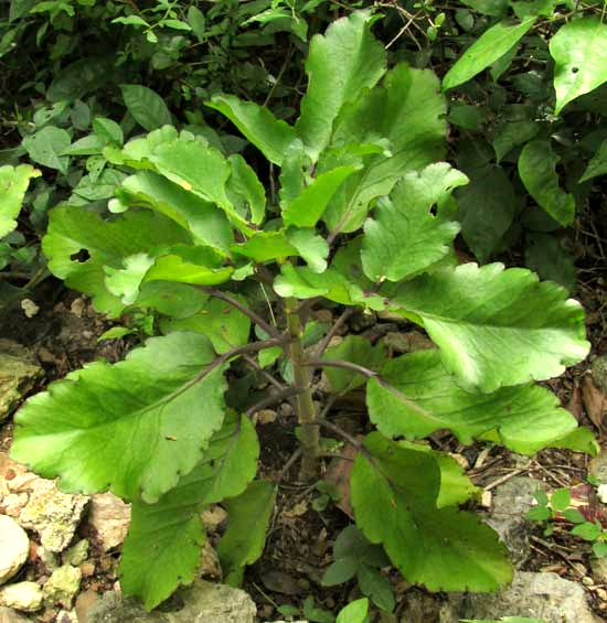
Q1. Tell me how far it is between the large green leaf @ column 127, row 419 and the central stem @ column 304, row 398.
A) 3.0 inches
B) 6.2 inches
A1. B

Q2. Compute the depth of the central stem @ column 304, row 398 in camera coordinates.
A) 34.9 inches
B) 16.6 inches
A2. A

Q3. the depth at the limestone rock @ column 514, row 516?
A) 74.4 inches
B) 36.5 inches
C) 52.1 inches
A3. B

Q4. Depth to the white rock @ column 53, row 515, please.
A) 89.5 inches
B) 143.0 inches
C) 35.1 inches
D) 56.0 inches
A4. C

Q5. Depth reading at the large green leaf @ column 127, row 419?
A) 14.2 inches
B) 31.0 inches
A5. B

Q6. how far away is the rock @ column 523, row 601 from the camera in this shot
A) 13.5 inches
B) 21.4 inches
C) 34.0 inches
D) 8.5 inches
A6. C

